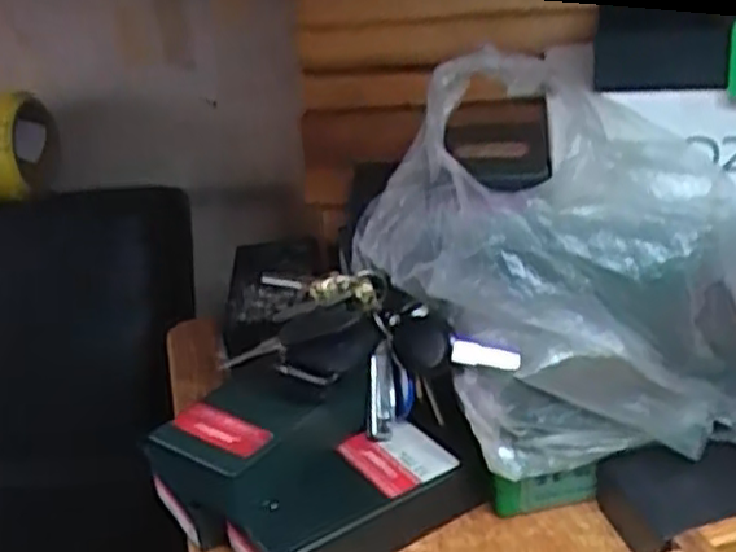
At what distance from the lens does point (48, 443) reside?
788 millimetres

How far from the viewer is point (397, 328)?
1.525ft

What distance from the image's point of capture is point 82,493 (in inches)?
31.89

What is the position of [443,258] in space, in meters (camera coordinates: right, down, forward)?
(0.036, -0.008, 0.427)

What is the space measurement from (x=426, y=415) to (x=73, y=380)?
1.299ft

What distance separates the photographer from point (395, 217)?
445 mm

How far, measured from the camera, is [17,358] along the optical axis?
0.749 m

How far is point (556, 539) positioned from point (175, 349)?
0.315 m

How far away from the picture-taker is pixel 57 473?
801mm

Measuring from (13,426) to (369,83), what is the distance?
44.2 centimetres

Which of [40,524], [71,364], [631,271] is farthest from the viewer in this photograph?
[40,524]

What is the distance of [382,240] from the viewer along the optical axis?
17.76 inches

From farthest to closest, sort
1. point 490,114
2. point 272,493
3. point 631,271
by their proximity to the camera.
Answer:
point 490,114, point 272,493, point 631,271

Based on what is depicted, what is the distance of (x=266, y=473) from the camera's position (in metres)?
0.420

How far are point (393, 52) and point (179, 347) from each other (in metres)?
0.258

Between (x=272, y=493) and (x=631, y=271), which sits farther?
(x=272, y=493)

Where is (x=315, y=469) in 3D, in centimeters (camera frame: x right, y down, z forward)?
(-2.6, 9.8, 45.3)

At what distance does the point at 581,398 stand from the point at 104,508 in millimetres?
552

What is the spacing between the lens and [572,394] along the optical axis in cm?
41.1

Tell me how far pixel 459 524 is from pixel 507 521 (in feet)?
0.078

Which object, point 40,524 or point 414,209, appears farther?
point 40,524

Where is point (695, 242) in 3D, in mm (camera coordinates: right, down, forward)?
(139, -14, 385)

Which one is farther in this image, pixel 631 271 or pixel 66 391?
pixel 66 391
